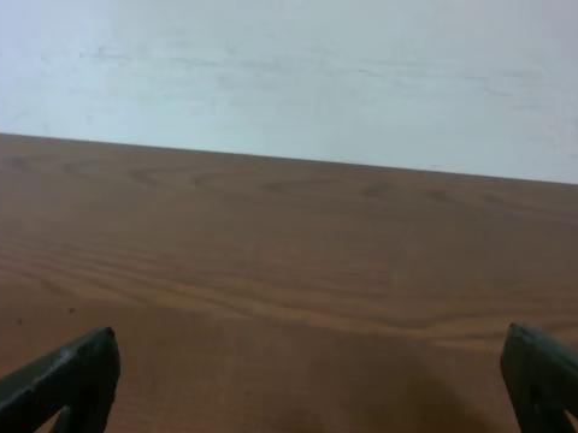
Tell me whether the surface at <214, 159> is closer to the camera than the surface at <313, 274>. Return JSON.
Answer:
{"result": false}
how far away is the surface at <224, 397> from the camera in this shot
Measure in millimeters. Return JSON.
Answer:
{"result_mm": 266}
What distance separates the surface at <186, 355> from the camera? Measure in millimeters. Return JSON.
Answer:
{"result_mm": 295}
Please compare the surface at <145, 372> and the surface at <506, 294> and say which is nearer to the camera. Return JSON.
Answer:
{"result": "surface at <145, 372>"}
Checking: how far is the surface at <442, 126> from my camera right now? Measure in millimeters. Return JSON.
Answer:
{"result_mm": 536}
